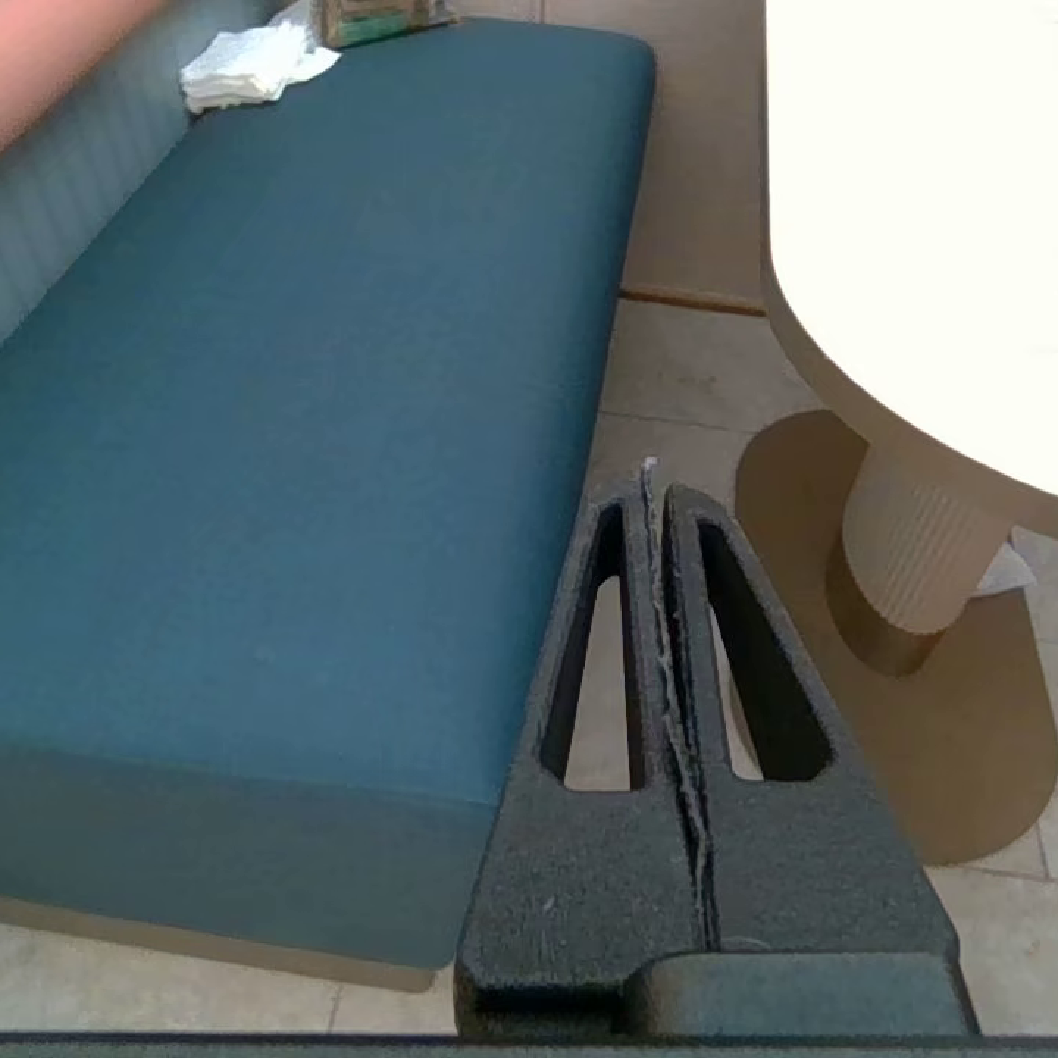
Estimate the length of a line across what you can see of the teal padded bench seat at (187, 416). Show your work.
Physical size ~ 87.9 cm
Edges: (60, 906), (268, 107)
Size in the image = sqrt((268 - 60)**2 + (906 - 107)**2) = 826 px
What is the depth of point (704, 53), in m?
1.44
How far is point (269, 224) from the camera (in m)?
0.97
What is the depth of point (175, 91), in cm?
111.1
